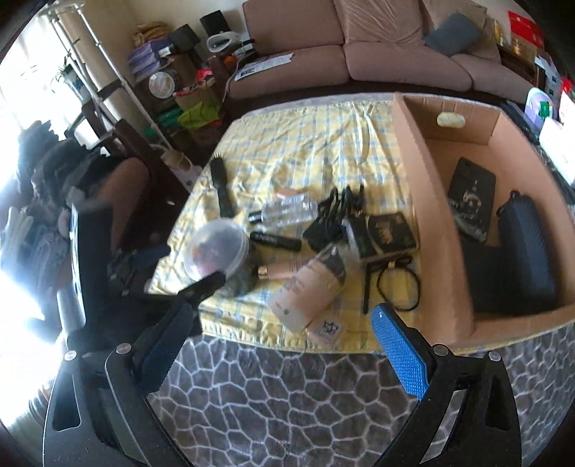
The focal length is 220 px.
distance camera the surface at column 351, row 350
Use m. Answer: About 0.196 m.
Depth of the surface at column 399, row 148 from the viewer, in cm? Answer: I'd estimate 32.2 cm.
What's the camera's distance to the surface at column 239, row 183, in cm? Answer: It's about 38.2 cm away.
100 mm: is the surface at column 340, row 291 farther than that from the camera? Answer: Yes.
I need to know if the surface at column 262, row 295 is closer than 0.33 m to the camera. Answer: Yes.
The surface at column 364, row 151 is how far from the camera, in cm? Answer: About 33.5 cm from the camera.
